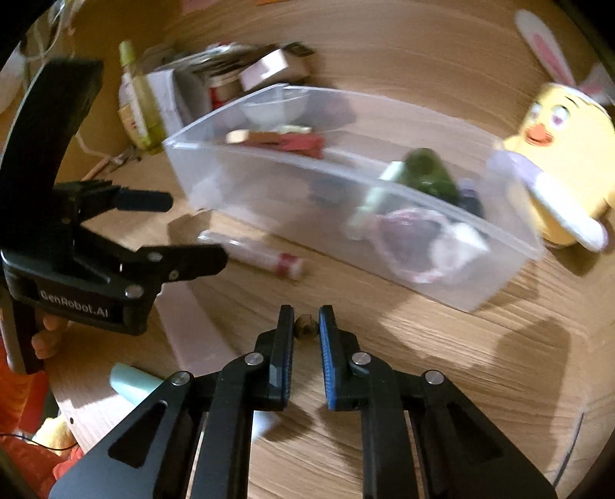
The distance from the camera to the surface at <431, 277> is 12.7 cm.
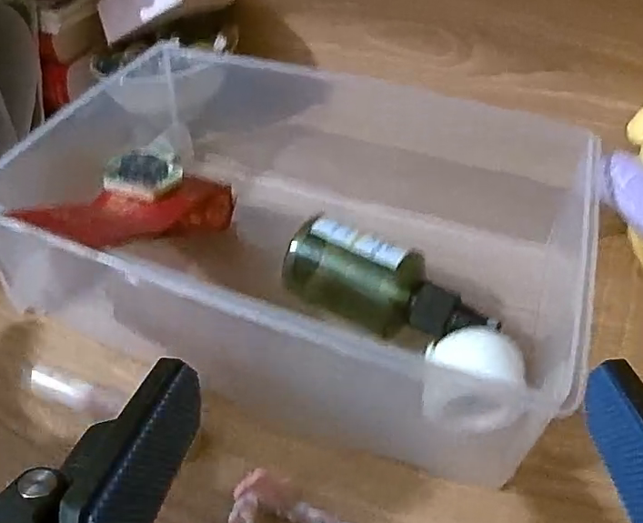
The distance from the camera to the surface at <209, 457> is 21.4 cm.
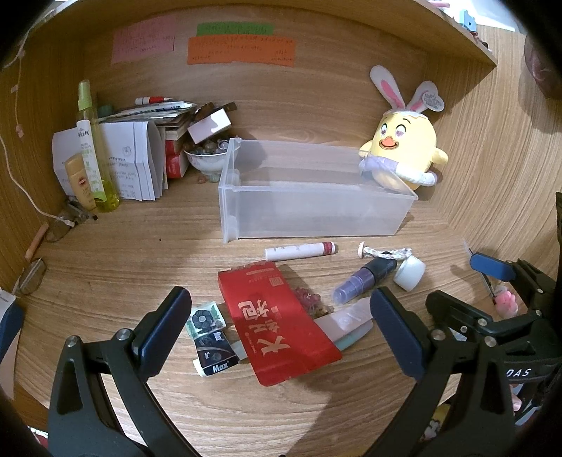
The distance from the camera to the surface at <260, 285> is 17.6 cm.
